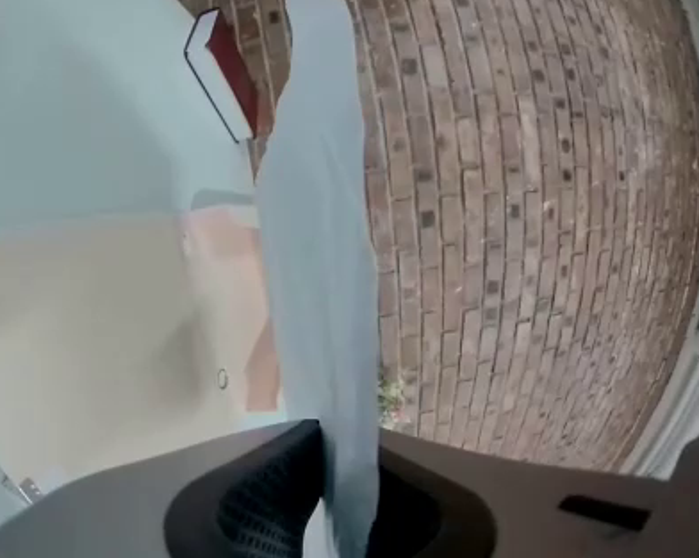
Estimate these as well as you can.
depth of the red book:
39.4 cm
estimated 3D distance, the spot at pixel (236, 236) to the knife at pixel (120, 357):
Not found
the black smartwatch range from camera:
Not in the image
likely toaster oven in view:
No
